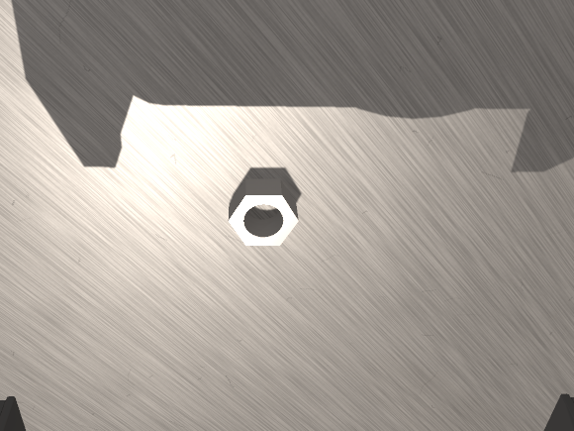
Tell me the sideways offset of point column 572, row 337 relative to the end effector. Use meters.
right: 0.097 m

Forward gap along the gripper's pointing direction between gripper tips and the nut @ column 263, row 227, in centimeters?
6.2 cm

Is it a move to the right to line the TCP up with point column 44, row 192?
nope

